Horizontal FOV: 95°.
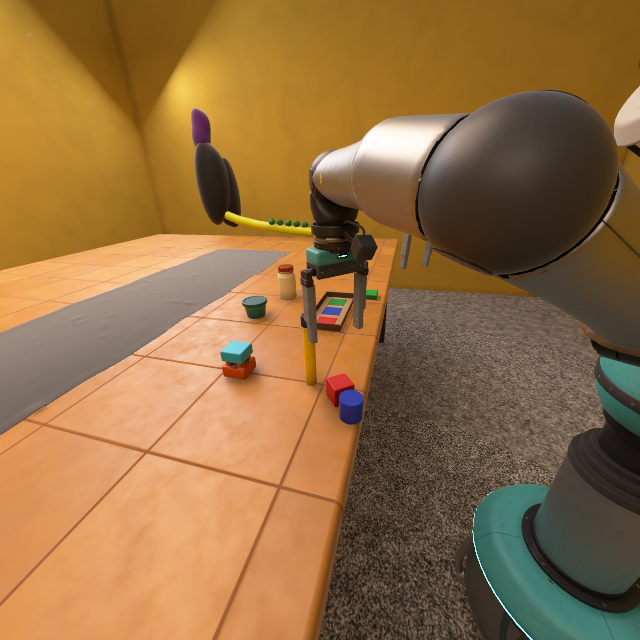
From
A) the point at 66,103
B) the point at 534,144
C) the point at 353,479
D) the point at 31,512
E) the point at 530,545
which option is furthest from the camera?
the point at 66,103

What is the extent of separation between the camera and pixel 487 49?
2226 mm

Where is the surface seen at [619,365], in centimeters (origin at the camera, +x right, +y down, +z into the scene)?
(42.0, 6.4, 40.5)

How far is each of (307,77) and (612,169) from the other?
3.287 meters

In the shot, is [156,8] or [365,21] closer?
[365,21]

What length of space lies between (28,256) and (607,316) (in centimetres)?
345.8

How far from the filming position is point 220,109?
2932 millimetres

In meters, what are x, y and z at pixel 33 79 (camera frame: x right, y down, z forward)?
(-2.301, -1.932, 2.322)

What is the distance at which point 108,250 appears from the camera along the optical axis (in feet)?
6.052

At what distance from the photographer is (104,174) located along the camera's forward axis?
115.28 inches

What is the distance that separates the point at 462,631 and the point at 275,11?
155.73 inches

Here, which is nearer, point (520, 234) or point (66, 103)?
point (520, 234)

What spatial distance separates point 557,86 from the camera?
7.244 ft

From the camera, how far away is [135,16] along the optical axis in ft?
9.134

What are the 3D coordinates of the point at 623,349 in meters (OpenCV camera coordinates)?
(0.276, 0.027, 0.263)

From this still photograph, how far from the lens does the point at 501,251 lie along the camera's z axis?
0.141 meters

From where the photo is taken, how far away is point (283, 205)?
10.414 feet

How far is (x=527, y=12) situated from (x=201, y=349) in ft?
10.568

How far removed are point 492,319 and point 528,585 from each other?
2238mm

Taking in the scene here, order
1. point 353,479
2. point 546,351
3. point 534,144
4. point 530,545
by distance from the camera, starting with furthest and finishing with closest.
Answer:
point 546,351 → point 353,479 → point 530,545 → point 534,144

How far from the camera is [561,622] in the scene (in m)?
0.516

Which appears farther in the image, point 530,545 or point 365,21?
point 365,21

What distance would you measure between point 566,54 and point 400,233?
1.677m
